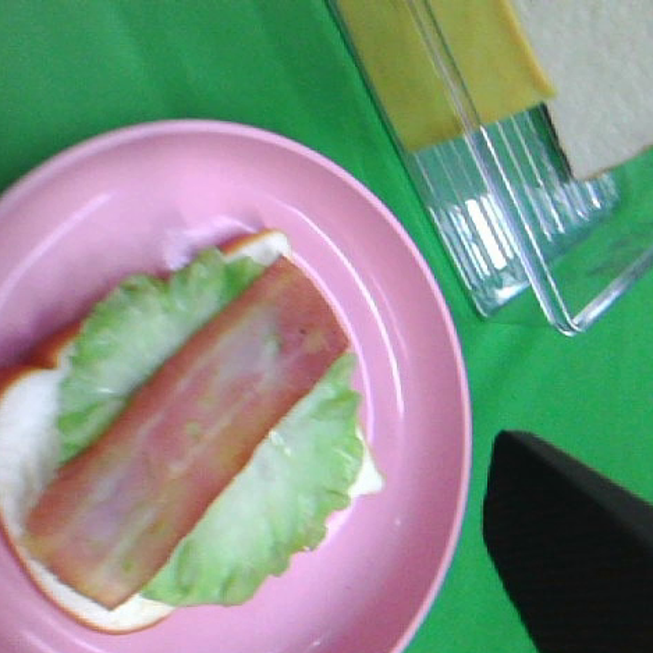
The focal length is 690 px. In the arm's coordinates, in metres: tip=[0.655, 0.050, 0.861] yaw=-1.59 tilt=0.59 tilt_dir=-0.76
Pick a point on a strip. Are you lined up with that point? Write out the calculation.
Strip: pixel (114, 511)
Going straight down, the gripper lands at: (86, 420)
Gap right in the image ~ 0.009 m
Gap up in the image ~ -0.027 m
Image right, in the arm's axes = (cos(yaw), sin(yaw)) = (cos(-1.59), sin(-1.59)) = (-0.019, -1.000)
Image up, in the arm's axes = (-sin(yaw), cos(yaw)) = (1.000, -0.019)
Move = gap right * image right + gap up * image up = 0.009 * (-0.019, -1.000) + (-0.027) * (1.000, -0.019) = (-0.027, -0.008) m
Goal = tip + move = (0.655, 0.050) + (-0.027, -0.008) = (0.628, 0.042) m
Length of the move = sqrt((-0.027)**2 + (-0.008)**2) = 0.028 m
Lined up (within 0.02 m)? 0.028 >= 0.02, so no
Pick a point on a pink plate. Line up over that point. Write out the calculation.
Pink plate: pixel (130, 201)
Going straight down, the gripper lands at: (86, 420)
Gap right in the image ~ 0.017 m
Gap up in the image ~ 0.073 m
Image right, in the arm's axes = (cos(yaw), sin(yaw)) = (cos(-1.59), sin(-1.59)) = (-0.019, -1.000)
Image up, in the arm's axes = (-sin(yaw), cos(yaw)) = (1.000, -0.019)
Move = gap right * image right + gap up * image up = 0.017 * (-0.019, -1.000) + 0.073 * (1.000, -0.019) = (0.073, -0.018) m
Goal = tip + move = (0.655, 0.050) + (0.073, -0.018) = (0.728, 0.032) m
Length of the move = sqrt(0.073**2 + (-0.018)**2) = 0.075 m
Lined up before moving (within 0.02 m)? 0.075 >= 0.02, so no
